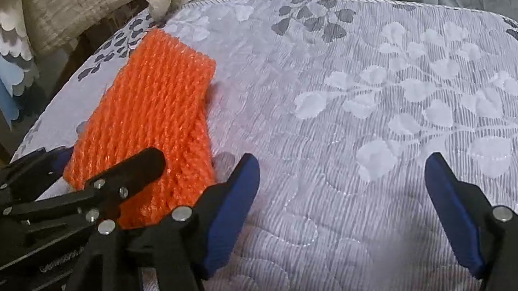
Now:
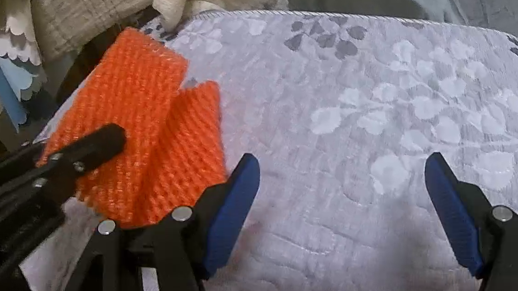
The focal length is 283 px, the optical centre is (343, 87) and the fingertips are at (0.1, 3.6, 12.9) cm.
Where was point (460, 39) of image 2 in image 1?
[453, 21]
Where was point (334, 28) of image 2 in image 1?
[322, 11]
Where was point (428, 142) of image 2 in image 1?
[419, 126]
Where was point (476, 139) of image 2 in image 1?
[471, 122]
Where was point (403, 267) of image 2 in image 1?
[392, 262]
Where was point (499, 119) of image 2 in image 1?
[495, 102]
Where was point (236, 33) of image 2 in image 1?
[223, 20]
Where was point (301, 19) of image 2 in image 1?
[289, 4]
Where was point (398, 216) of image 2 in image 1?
[386, 206]
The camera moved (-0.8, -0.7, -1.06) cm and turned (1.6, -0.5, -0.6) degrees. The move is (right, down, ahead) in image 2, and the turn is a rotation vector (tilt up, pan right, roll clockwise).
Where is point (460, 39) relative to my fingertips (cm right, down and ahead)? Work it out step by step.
Same point in image 1: (453, 21)
Lens distortion: small
With the camera's turn undone = (453, 21) rotated by (-1.6, 0.5, 0.6) degrees = (456, 30)
Shift in y = 30 - 39 = -9 px, too small to triangulate
Estimated depth ≈ 25.3 cm
Right of the camera ≈ 11.3 cm
Down from the camera ≈ -4.6 cm
Offset = (right, down, depth) - fingertips = (11.3, -4.6, 25.3) - (0.1, 3.6, 12.9) = (11.2, -8.2, 12.4) cm
Between the fingers? no
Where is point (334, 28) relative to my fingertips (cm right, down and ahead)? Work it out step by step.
Same point in image 1: (322, 11)
Lens distortion: small
With the camera's turn undone = (322, 11) rotated by (-1.6, 0.5, 0.6) degrees = (325, 19)
Shift in x = 325 - 334 = -9 px, too small to triangulate
Estimated depth ≈ 28.8 cm
Right of the camera = (x - centre x) · depth / focal length = (334 - 343) · 28.8 / 283 = -0.9 cm
Down from the camera = (y - centre y) · depth / focal length = (28 - 87) · 28.8 / 283 = -6.0 cm
Offset = (right, down, depth) - fingertips = (-0.9, -6.0, 28.8) - (0.1, 3.6, 12.9) = (-1.0, -9.6, 15.9) cm
Between the fingers? no
